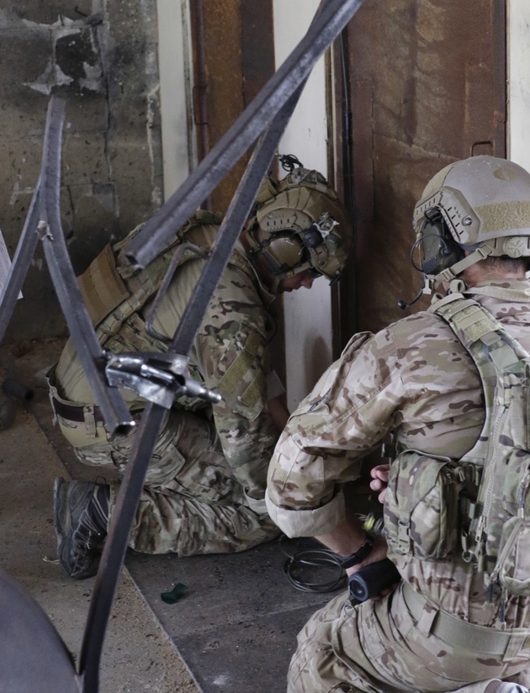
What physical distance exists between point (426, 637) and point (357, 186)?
178 centimetres

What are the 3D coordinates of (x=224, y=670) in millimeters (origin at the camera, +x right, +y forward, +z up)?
(-110, 3071, -874)

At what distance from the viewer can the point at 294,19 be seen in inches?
158

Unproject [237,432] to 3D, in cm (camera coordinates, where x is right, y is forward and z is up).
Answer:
(-8, 351, -27)

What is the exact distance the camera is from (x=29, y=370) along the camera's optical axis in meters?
5.41

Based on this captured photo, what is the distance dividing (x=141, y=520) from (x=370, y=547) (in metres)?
1.10

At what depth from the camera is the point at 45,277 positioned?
568 centimetres

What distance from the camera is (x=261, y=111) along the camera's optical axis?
1035mm

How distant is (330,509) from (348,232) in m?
1.15

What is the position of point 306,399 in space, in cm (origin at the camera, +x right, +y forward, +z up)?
(10, 261, -12)

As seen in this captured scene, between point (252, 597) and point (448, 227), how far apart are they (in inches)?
57.2

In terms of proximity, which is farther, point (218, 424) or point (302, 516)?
point (218, 424)

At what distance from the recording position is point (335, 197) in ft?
11.7

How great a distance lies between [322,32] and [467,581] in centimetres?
163

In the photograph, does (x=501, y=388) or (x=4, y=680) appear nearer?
(x=4, y=680)

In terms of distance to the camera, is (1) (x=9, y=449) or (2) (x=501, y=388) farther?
(1) (x=9, y=449)

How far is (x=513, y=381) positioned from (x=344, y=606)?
836mm

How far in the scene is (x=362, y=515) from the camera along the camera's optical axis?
3345mm

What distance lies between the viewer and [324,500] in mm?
2714

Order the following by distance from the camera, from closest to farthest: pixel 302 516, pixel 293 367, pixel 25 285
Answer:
pixel 302 516, pixel 293 367, pixel 25 285

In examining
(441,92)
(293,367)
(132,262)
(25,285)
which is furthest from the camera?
(25,285)

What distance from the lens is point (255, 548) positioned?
3780 mm

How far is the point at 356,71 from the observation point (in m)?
3.69
